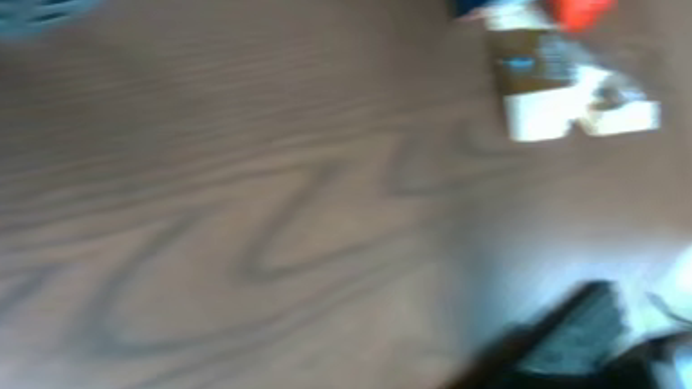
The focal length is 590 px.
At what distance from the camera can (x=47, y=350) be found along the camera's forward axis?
0.968 ft

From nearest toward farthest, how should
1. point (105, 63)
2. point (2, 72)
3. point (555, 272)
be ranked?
point (2, 72)
point (105, 63)
point (555, 272)

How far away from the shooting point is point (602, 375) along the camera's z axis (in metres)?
0.350

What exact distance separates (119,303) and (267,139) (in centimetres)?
13.9

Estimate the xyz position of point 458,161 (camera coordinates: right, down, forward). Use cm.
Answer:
(9.7, -2.8, 49.9)

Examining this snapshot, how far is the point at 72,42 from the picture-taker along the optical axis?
33.6 centimetres

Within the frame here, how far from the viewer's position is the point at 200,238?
13.89 inches

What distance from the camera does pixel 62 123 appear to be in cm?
32.3

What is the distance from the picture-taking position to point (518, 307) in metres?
0.510

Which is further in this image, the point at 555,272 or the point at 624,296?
the point at 624,296

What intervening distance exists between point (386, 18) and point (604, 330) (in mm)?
356

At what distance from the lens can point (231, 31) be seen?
39.6 centimetres

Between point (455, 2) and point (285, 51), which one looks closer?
point (285, 51)

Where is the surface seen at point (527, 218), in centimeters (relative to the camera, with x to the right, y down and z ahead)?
(17.1, 2.3, 54.1)

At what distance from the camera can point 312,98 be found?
0.423m

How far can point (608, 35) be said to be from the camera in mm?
705

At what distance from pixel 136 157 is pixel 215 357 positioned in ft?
0.403

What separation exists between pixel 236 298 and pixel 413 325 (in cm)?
14.4

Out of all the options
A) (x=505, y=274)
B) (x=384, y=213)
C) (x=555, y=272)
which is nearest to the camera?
(x=384, y=213)

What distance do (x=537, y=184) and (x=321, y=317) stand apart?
28.1 cm

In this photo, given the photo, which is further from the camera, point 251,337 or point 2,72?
point 251,337

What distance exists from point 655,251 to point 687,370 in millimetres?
415

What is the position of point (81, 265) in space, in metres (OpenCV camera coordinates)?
(-0.136, 0.038, 0.312)
